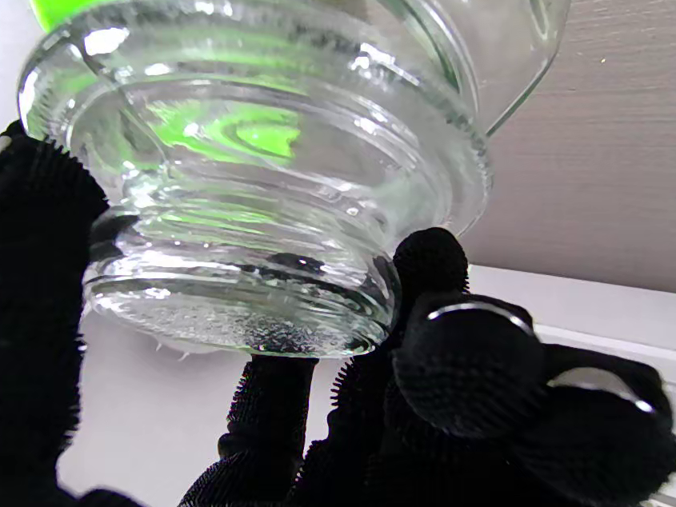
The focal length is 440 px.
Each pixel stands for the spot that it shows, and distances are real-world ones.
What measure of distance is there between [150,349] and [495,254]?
418 mm

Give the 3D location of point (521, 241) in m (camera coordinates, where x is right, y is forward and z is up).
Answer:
(0.175, 0.425, 0.010)

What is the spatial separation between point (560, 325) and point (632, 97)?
225 mm

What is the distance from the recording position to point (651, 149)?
0.275 metres

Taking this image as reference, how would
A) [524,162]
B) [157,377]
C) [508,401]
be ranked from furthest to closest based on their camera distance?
[157,377] → [524,162] → [508,401]

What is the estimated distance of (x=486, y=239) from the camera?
446 mm

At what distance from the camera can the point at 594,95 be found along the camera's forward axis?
0.842 feet

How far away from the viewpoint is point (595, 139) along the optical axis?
28.4 cm

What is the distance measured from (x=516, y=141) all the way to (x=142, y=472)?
0.460 metres

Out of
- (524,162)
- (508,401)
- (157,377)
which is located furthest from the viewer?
(157,377)

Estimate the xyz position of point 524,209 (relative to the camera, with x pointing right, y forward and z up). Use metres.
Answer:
(0.158, 0.379, 0.037)

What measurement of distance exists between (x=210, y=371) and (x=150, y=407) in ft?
0.261

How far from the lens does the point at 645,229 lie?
34.2 centimetres

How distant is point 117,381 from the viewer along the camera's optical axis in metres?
0.514

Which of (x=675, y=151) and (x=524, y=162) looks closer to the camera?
(x=675, y=151)

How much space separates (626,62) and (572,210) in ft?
0.473

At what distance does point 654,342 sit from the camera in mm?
373

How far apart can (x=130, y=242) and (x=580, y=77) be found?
0.850 feet

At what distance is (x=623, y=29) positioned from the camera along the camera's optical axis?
21.8 centimetres

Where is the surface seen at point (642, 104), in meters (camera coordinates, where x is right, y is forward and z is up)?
(0.168, 0.250, 0.082)

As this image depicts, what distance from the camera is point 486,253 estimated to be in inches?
18.50

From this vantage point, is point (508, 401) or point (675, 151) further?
point (675, 151)
